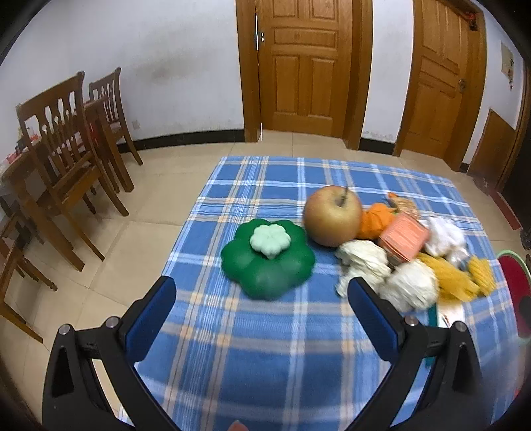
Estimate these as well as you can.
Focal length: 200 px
the green toy at pixel 262,277 range from camera = 180 mm
Euclidean distance the orange carton at pixel 404,237 to the orange toy at pixel 378,216 = 48 mm
distance from the green toy at pixel 262,277 to the apple at pixel 334,210 = 97 mm
the orange carton at pixel 404,237 depth value = 175 mm
sensor-to-apple at pixel 334,210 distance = 197 mm
